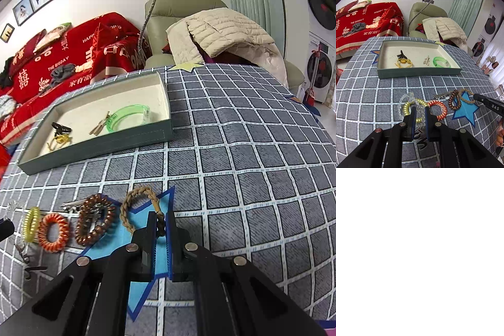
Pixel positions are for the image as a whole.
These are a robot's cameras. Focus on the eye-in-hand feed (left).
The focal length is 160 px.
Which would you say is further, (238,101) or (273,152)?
(238,101)

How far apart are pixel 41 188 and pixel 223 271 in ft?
0.889

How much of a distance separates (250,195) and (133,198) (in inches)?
4.95

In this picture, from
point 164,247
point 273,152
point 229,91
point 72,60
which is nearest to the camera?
point 164,247

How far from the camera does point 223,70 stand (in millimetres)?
367

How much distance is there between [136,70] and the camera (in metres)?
0.836

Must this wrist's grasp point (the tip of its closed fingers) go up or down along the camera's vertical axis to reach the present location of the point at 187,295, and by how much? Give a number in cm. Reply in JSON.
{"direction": "down", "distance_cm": 6.4}

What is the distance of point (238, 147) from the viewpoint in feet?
0.629

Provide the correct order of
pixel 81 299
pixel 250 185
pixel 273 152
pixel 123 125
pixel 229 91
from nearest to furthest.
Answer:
pixel 81 299 < pixel 250 185 < pixel 273 152 < pixel 123 125 < pixel 229 91

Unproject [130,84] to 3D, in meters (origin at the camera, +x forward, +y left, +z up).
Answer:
(0.328, 0.086, 0.197)

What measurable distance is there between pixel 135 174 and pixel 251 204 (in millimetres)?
135

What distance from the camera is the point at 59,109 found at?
0.335 meters

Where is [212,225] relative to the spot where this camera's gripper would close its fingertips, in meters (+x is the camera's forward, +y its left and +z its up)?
(0.012, -0.049, -0.010)

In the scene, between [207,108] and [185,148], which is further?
[207,108]

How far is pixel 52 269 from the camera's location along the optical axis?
12.0 centimetres

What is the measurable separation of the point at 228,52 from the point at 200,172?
665mm

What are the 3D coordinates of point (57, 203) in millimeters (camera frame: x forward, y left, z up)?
(177, 151, -47)

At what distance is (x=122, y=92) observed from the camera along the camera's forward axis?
340 millimetres

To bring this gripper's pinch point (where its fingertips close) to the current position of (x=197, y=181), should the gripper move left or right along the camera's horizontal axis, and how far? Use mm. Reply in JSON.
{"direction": "right", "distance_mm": 38}

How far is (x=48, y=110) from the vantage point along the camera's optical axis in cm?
40.2

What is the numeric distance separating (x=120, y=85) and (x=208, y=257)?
14.81 inches

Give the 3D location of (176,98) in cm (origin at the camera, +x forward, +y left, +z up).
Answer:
(28.7, -1.7, 13.6)

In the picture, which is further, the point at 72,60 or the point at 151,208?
the point at 72,60

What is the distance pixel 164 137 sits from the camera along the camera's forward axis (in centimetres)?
20.6

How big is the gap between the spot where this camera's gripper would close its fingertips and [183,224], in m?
0.029

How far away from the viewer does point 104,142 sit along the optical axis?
198 millimetres

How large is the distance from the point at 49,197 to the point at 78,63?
161.8 centimetres
